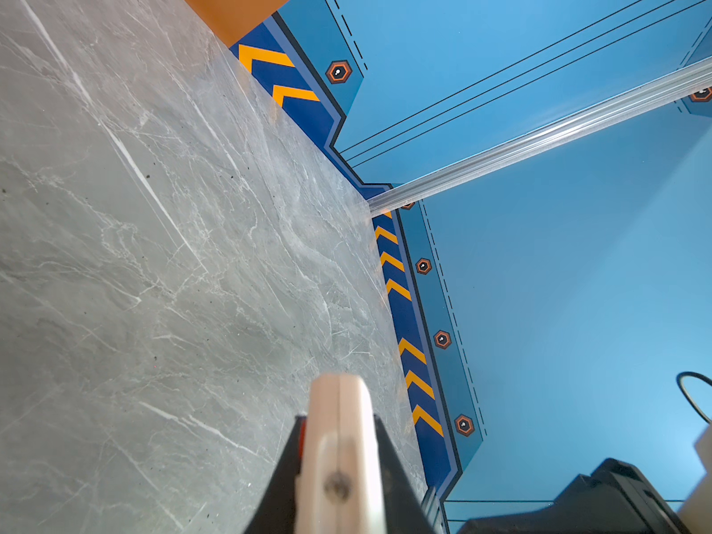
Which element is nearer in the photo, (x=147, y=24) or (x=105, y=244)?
(x=105, y=244)

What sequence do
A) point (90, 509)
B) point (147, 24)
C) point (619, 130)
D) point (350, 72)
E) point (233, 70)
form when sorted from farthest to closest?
point (619, 130) → point (350, 72) → point (233, 70) → point (147, 24) → point (90, 509)

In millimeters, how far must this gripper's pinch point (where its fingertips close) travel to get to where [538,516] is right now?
117

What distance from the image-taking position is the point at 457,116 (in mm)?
688

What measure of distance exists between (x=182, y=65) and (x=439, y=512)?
940 millimetres

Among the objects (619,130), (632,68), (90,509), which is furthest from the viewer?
(619,130)

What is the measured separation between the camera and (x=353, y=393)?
0.228ft

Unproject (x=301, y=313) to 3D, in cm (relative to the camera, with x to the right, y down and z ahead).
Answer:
(-7.6, 6.0, 40.6)

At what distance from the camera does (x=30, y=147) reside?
17.3 centimetres

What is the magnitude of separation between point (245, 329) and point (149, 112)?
21.0 cm

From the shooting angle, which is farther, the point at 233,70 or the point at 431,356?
the point at 431,356

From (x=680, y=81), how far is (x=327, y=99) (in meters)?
0.771

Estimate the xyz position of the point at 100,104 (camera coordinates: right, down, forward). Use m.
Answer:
(-0.200, -0.119, 0.220)

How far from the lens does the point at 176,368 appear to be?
0.740ft

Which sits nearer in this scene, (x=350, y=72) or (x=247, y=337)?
(x=247, y=337)

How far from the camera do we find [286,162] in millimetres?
484

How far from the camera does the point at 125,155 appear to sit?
22.9 centimetres

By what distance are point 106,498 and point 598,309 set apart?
0.877m

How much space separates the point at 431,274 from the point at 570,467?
0.492 m

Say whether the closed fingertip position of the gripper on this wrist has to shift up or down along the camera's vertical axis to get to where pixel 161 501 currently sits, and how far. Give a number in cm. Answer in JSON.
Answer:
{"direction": "down", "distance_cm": 9.7}

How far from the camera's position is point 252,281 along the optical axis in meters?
0.332

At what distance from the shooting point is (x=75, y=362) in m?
0.169

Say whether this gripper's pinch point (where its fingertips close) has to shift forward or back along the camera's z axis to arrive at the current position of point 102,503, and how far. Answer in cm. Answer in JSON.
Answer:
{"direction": "forward", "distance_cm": 7.1}

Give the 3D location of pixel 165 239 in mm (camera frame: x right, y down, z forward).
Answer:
(-162, -22, 244)

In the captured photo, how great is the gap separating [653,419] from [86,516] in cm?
90.2

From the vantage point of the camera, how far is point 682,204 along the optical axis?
685mm

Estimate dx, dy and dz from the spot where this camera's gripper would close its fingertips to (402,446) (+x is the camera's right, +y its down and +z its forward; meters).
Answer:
(0.100, 0.299, 0.542)
